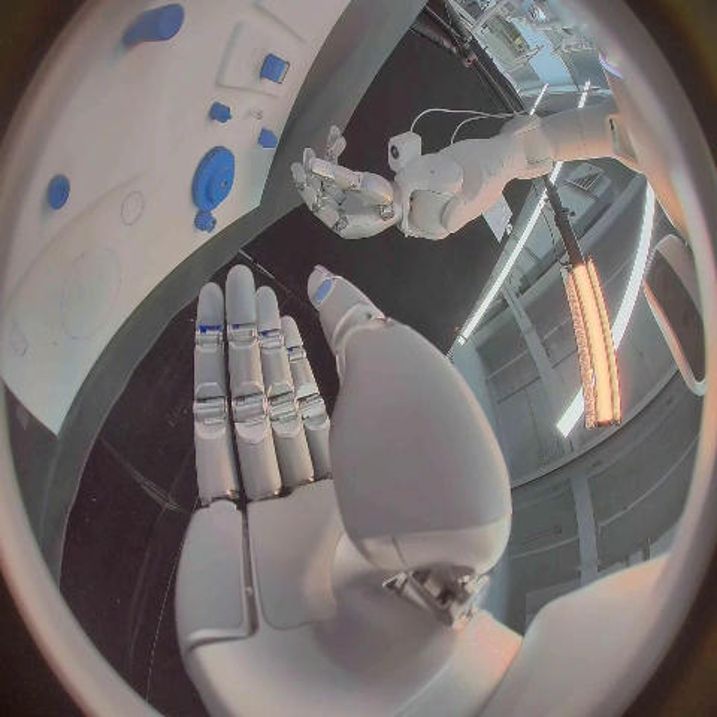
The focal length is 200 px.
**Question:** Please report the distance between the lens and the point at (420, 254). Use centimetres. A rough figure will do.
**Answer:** Approx. 97 centimetres

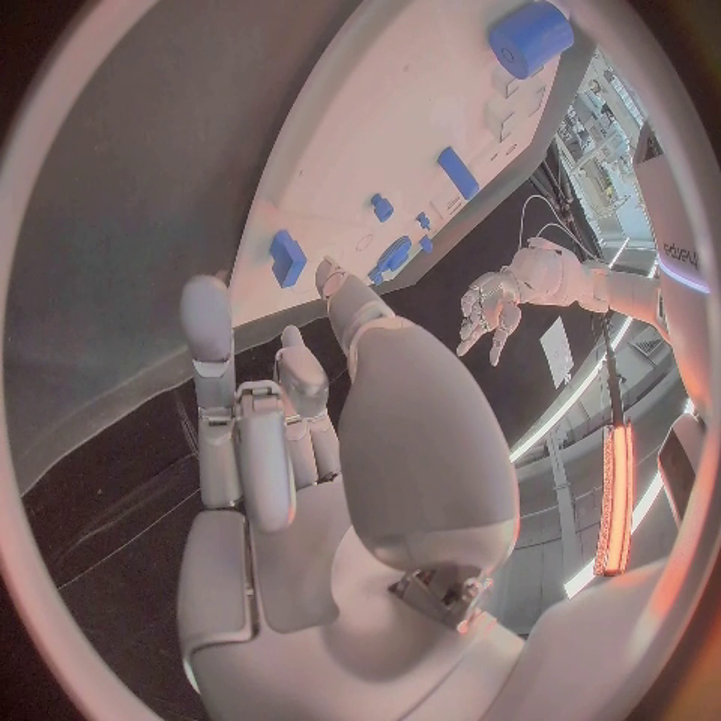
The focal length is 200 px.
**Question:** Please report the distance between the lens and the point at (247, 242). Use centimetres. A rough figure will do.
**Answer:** Approx. 11 centimetres

